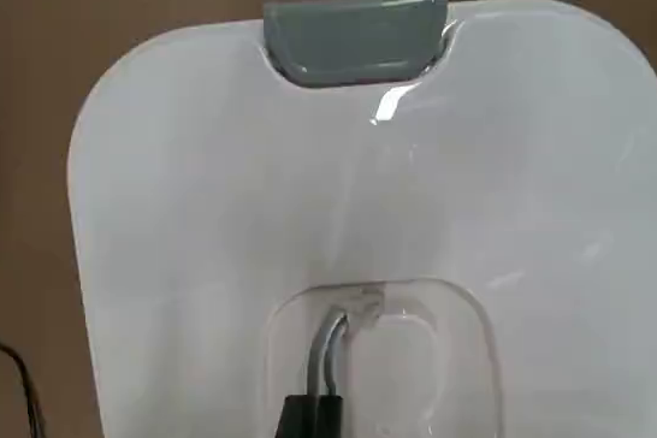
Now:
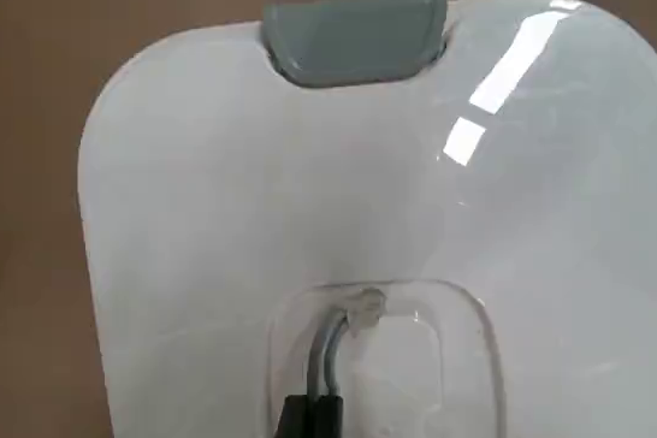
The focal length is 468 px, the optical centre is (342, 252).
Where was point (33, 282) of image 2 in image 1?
[41, 128]
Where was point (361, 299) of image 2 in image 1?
moved
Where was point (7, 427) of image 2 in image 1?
[61, 298]
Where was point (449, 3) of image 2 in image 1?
moved
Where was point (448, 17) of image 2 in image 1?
moved
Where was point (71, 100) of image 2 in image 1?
out of view
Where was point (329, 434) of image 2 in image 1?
on the gripper
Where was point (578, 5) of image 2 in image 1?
moved
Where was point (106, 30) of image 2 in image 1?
out of view
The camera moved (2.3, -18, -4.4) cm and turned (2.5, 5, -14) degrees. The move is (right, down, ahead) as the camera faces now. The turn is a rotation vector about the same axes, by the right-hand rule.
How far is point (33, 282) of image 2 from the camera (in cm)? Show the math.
Same point in image 1: (41, 128)
Lens distortion: small
Corrected for the turn = (41, 128) rotated by (-2.5, -5, 14) degrees = (24, 66)
Parallax in y = 66 - 282 = -216 px
Pixels from centre = 66 - 252 = -186 px
Depth = (focal length × move down - pixels from centre × move ahead) / parallax = (468 × (-18) - (-186) × (-4.4)) / (-216) = (-8424 - 818.4) / (-216) = -9242.4 / (-216) = 42.8 cm
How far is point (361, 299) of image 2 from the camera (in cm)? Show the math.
Same point in image 1: it moved, so can't triangulate
Depth ≈ 17.9 cm
